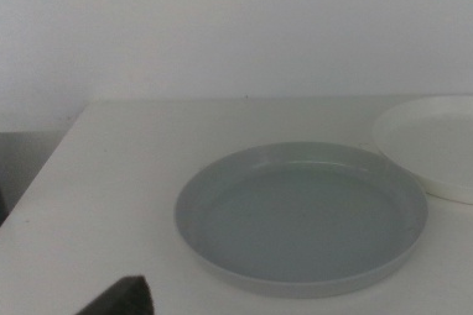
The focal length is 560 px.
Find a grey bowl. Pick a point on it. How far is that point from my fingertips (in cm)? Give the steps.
Where the fingertips would meet: pixel (329, 312), depth ≈ 11.9 cm
Grey bowl: pixel (301, 214), depth ≈ 44.3 cm
Forward = object depth - fingertip depth = 44.3 - 11.9 = 32.4 cm
Right of the fingertips ≈ -1.1 cm
Down from the fingertips ≈ 0.6 cm
Distance = sqrt(forward^2 + right^2 + down^2) = sqrt(32.4^2 + (-1.1)^2 + 0.6^2) = 32.4 cm
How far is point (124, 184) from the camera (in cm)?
48.5
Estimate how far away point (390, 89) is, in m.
0.64
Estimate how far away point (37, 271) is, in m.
0.39
